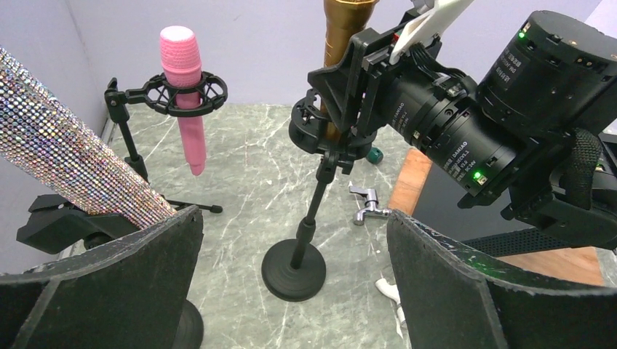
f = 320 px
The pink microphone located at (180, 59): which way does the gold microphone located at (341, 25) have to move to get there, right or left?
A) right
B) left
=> B
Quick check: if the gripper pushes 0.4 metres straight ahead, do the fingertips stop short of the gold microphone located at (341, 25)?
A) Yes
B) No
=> B
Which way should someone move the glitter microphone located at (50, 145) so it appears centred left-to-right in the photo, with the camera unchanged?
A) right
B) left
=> A
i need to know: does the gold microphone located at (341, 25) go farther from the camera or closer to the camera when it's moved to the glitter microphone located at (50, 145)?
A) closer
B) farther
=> A
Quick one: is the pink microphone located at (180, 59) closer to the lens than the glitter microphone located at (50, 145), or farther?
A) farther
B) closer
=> A
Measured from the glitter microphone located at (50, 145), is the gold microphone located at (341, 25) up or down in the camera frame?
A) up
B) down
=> A
